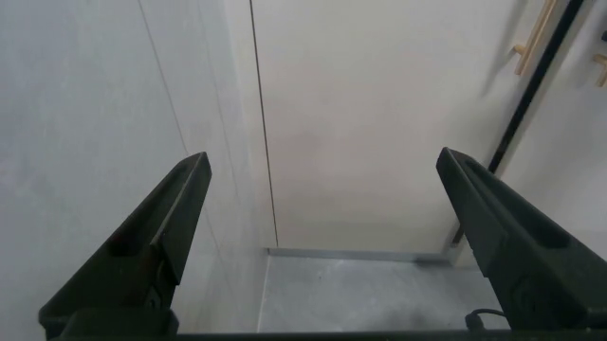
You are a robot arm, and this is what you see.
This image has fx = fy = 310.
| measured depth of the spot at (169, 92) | 9 inches. |
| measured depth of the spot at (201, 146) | 12 inches. |
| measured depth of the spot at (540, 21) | 15 inches. |
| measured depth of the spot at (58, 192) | 5 inches. |
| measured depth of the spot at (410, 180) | 23 inches. |
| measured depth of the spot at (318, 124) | 19 inches. |
